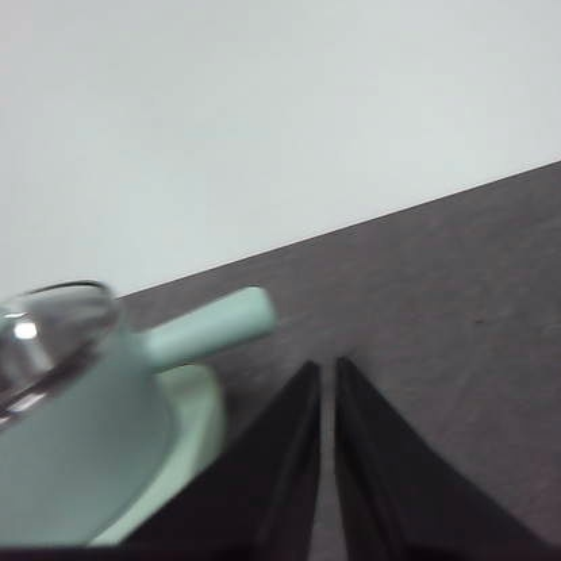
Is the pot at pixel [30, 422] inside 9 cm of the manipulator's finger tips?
No.
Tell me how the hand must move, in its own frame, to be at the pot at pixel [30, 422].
Left: 14.2 cm, down: 11.9 cm, forward: 13.8 cm.
